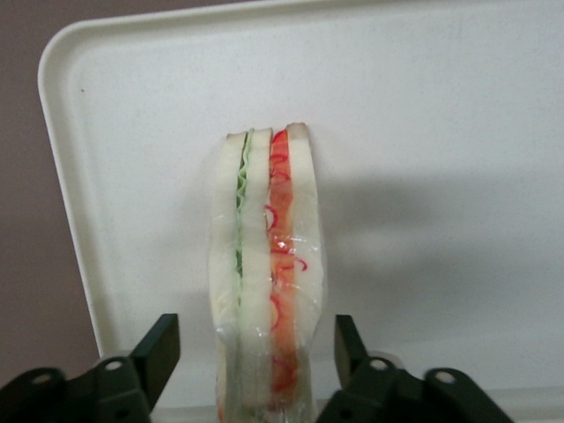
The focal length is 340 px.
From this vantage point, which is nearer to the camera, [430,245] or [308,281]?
[308,281]

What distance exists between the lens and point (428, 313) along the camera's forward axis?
21.8 centimetres

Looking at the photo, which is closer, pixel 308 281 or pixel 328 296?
pixel 308 281

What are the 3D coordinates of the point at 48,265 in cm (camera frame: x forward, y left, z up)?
(22.2, 15.5, -3.2)

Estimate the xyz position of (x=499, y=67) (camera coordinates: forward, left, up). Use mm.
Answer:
(186, -118, 82)

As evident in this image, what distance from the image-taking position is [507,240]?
8.14 inches

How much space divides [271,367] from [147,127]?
0.150m

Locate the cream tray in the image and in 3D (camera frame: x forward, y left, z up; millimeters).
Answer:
[440,132], at (195, -89, 48)

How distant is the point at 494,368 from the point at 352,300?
0.107 metres

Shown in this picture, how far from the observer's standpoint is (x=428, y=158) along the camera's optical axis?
0.198 m

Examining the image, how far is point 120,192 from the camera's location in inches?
8.15

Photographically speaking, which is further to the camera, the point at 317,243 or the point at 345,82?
the point at 345,82

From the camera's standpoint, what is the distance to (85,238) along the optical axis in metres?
0.213

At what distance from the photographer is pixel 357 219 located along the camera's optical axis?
0.678 feet

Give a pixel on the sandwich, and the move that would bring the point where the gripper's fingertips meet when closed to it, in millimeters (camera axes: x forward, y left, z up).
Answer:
(264, 264), offset (-26, -4, 33)

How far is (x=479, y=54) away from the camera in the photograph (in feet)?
0.608

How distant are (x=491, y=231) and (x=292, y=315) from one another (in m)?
0.147

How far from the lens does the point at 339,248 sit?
8.30 inches

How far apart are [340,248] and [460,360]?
0.368ft
